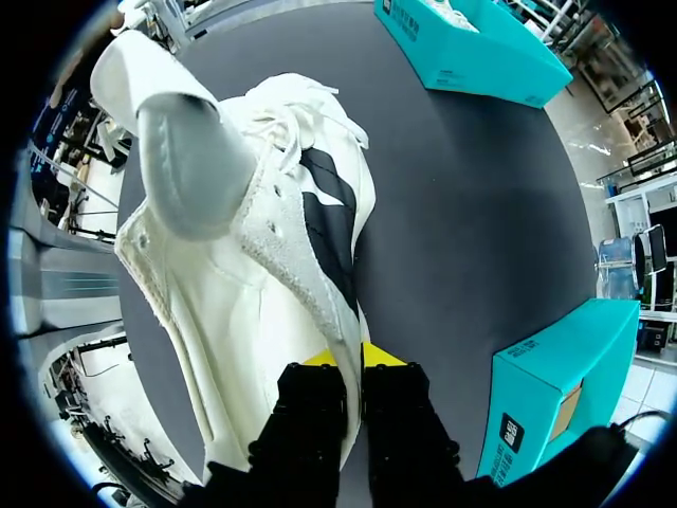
From the camera, how far is point (373, 166) in meters? Answer in a sentence.

That's 0.26m.

From the camera, how far is point (385, 249) in meters? Answer in a sentence.

That's 0.26m.

From the camera, how far is point (376, 149) in meters? Answer in a sentence.

That's 0.26m.

From the camera, how far is point (421, 300) in meters? Answer in a sentence.

That's 0.25m.

From the camera, how far is point (487, 274) in meters? Answer in a sentence.

That's 0.26m.

